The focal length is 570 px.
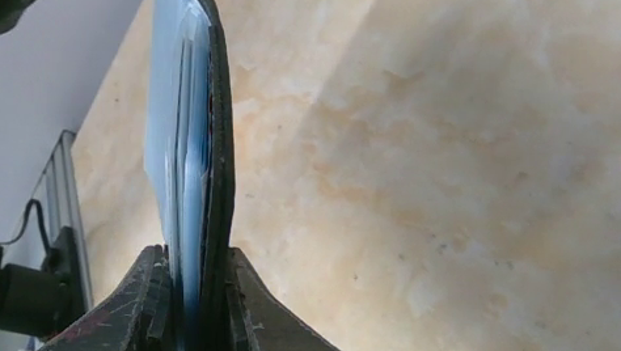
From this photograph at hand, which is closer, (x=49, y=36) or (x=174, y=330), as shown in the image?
(x=174, y=330)

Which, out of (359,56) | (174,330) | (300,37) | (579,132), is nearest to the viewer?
(174,330)

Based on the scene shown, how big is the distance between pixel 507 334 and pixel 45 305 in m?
0.426

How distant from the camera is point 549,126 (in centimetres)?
21.3

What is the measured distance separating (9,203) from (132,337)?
79.7 centimetres

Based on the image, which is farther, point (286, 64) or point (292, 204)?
point (286, 64)

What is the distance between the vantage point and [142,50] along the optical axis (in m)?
0.594

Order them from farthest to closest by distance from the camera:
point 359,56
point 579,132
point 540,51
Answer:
point 359,56 > point 540,51 > point 579,132

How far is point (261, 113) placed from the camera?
363mm

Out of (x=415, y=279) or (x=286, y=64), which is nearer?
(x=415, y=279)

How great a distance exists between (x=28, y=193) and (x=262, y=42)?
54.7 centimetres

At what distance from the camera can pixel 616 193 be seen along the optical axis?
19.0cm

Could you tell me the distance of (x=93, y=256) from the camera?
523 millimetres

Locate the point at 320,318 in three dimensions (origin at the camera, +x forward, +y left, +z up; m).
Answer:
(0.267, -0.003, -0.067)

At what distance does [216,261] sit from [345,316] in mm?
151

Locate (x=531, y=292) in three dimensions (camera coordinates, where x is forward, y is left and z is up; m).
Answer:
(0.199, -0.071, -0.038)

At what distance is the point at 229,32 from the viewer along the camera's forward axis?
437 mm

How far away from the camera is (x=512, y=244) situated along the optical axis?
209mm

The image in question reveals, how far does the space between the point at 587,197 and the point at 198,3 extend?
0.138 m

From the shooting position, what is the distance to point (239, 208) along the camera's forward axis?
1.141 feet

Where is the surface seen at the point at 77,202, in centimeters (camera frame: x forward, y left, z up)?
(60.9, 26.3, -3.0)

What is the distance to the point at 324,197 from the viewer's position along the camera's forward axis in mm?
292

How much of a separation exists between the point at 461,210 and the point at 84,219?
0.456m
